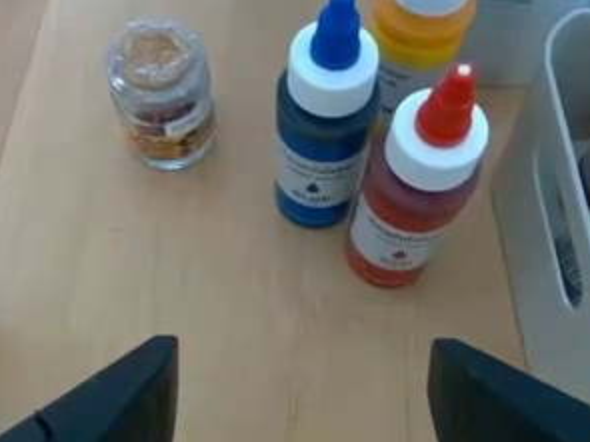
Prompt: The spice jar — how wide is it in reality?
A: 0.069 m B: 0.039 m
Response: B

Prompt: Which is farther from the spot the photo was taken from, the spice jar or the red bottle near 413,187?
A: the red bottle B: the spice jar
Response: B

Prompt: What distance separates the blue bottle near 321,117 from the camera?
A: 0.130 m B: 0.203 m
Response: B

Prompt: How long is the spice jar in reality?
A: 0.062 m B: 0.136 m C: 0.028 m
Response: A

